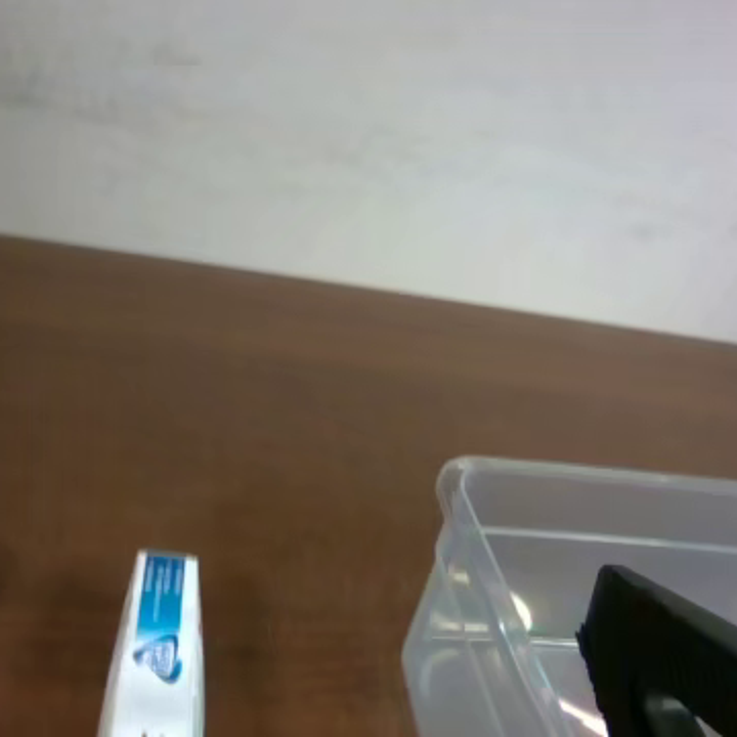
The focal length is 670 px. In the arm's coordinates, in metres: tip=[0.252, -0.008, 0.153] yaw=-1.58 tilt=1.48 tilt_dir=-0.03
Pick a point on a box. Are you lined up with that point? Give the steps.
Box: pixel (158, 645)
Going straight down, the gripper lands: below the image
Error right in the image ≈ -0.014 m
Error up in the image ≈ 0.077 m
Image right, in the arm's axes = (cos(yaw), sin(yaw)) = (cos(-1.58), sin(-1.58)) = (-0.009, -1.000)
Image up, in the arm's axes = (-sin(yaw), cos(yaw)) = (1.000, -0.009)
Move = error right × image right + error up × image up = -0.014 × (-0.009, -1.000) + 0.077 × (1.000, -0.009) = (0.077, 0.013) m
Goal = tip + move = (0.252, -0.008) + (0.077, 0.013) = (0.329, 0.005) m
Distance to move = √(0.077² + 0.013²) = 0.078 m
Lined up (within 0.02 m)? 0.078 ≥ 0.02, so no
